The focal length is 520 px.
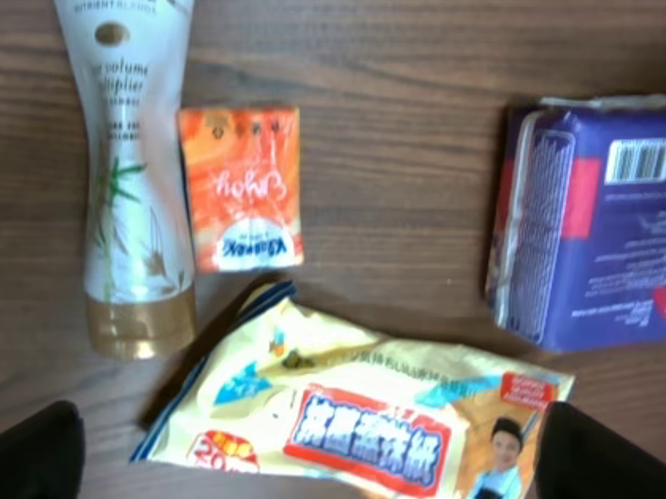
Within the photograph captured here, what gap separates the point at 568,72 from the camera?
0.277 meters

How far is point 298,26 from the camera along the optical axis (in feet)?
0.768

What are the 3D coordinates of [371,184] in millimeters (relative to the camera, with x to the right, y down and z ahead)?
(20, -34, 271)

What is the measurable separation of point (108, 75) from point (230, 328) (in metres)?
0.130

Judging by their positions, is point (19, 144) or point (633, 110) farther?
point (633, 110)

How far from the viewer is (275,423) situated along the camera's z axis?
260mm

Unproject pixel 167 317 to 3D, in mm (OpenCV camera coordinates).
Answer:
(-70, 29, 213)

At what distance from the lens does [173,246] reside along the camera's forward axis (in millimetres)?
208

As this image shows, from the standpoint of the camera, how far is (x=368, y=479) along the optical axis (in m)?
0.267

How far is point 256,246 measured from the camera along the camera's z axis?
0.777 ft

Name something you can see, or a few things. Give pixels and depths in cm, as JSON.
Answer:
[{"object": "snack bag", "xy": [363, 414], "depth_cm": 27.5}, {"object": "orange sachet", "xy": [244, 187], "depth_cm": 22.3}, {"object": "Pantene bottle", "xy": [129, 170], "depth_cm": 18.5}]

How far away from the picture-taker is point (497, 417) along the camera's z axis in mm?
291

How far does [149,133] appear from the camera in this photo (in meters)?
0.193

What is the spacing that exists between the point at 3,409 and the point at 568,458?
0.923 ft

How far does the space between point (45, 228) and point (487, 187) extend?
0.229 meters

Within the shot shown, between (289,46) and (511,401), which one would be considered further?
(511,401)

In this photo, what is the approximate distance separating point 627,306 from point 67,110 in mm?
287

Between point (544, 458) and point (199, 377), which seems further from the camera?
point (199, 377)
